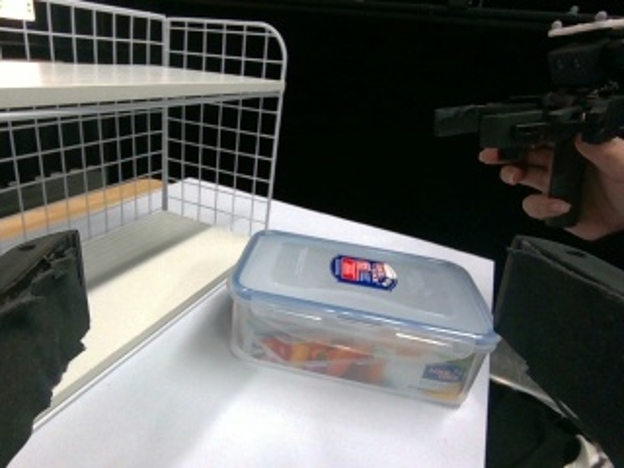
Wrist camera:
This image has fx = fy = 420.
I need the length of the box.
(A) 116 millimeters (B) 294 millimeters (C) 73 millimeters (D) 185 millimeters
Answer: (D)
